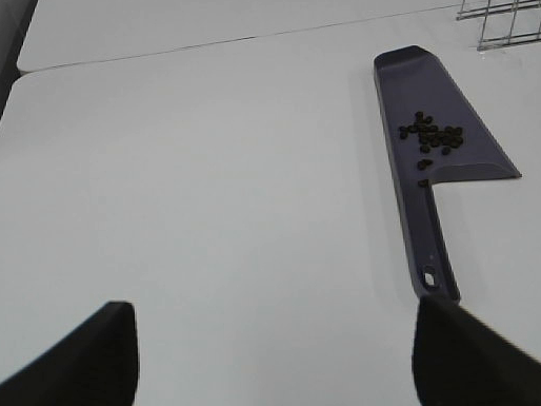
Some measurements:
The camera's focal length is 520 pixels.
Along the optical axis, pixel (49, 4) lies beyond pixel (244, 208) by 287 mm.
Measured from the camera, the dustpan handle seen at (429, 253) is 417 mm away.
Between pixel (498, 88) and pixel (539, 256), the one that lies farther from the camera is pixel (498, 88).
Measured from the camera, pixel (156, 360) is 393 mm away.
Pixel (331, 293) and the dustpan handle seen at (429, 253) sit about 85 mm from each other.
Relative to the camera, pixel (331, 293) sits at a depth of 418 mm.
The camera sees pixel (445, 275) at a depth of 402 mm.
